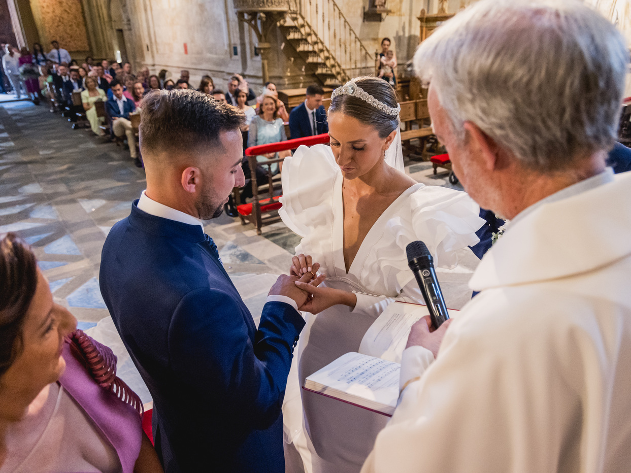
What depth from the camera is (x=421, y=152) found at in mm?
8104

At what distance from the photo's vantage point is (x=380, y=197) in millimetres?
1990

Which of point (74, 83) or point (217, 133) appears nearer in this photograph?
point (217, 133)

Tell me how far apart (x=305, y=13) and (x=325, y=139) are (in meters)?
7.00

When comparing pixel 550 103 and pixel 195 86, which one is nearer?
pixel 550 103

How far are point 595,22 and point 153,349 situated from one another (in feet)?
3.86

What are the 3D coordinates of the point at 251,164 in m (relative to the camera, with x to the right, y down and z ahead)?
(-0.75, -0.84, 4.99)

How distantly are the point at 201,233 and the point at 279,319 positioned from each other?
39 cm

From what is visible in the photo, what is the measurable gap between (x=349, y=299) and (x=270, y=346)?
0.57m

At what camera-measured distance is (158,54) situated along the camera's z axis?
16.1 metres

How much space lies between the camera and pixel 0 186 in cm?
732

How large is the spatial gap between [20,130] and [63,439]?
45.5 feet

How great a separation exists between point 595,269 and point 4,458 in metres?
1.18

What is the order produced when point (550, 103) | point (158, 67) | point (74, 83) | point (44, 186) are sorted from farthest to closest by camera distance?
point (158, 67) → point (74, 83) → point (44, 186) → point (550, 103)

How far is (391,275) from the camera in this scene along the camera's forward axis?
1.89 meters

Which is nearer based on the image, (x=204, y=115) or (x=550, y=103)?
(x=550, y=103)

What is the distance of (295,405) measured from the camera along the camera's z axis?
2.22m

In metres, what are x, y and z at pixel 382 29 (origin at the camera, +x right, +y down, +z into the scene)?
(1.82, -5.69, 11.80)

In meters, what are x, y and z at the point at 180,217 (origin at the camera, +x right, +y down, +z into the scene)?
(-0.39, -0.05, 1.23)

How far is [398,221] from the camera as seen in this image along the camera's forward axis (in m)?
1.86

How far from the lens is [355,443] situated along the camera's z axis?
1.71 meters

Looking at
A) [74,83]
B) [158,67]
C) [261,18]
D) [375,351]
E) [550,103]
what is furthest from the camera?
[158,67]

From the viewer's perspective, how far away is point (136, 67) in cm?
1803
